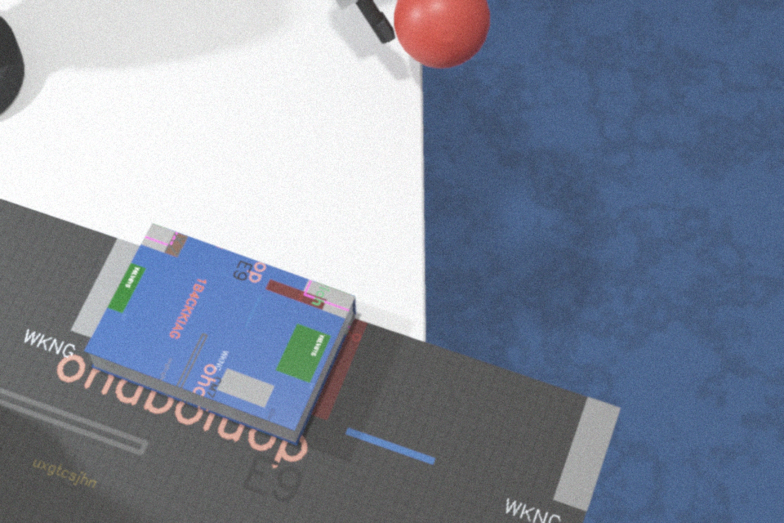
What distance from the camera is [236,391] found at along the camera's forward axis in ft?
3.815

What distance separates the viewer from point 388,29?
1.243 meters

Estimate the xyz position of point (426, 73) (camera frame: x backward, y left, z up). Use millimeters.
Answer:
(-2267, -51, 274)

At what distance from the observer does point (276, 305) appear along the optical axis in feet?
3.921

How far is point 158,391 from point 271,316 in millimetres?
106

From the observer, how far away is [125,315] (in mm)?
1192

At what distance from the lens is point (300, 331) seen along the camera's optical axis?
118.5cm

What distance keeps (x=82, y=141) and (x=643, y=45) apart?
3.906 ft

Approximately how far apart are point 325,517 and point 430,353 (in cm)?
15.5

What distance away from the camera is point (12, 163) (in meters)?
1.293

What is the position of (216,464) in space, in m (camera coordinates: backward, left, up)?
(-1.171, 0.132, -0.153)

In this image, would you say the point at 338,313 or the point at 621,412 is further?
the point at 621,412

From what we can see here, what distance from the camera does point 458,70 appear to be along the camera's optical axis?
7.447 ft

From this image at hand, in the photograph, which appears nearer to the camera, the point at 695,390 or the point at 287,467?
the point at 287,467

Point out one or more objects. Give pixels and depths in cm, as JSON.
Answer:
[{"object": "book", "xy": [223, 333], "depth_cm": 118.5}]

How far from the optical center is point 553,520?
115.1cm

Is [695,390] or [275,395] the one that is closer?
[275,395]

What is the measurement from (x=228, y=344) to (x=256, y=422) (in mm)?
63
